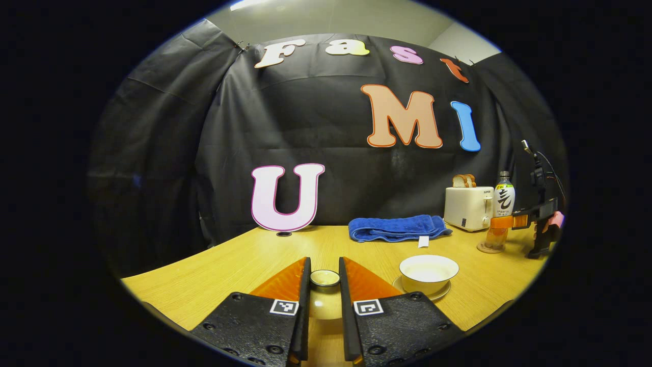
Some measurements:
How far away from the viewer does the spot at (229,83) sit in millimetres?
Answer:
Along the camera's viewing axis, the spot at (229,83) is 524 millimetres out.
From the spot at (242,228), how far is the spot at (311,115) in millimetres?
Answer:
The straight-line distance between the spot at (242,228) and the spot at (311,115) is 558 millimetres.
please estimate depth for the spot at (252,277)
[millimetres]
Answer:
In camera coordinates, the spot at (252,277) has a depth of 217 millimetres.
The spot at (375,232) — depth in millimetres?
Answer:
The range from the camera to the spot at (375,232) is 439 millimetres.
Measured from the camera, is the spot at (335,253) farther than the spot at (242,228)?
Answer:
Nope.
